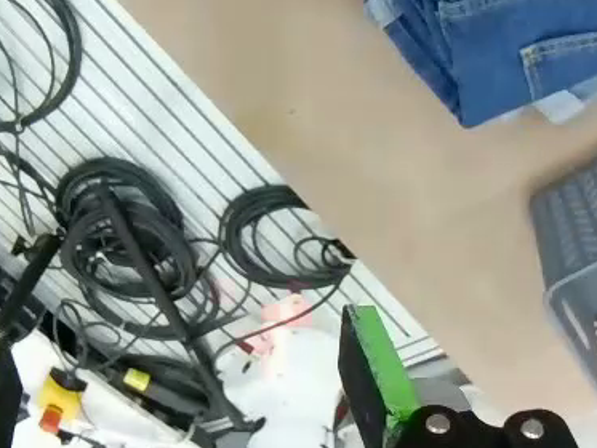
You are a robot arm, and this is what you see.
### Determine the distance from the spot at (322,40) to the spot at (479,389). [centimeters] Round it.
44 centimeters

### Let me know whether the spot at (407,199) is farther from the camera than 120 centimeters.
nope

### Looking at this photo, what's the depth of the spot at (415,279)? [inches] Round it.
22 inches

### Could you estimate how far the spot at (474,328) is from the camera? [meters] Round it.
0.59 meters

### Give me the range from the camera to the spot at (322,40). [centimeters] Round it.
45 centimeters

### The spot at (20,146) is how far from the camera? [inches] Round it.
28 inches

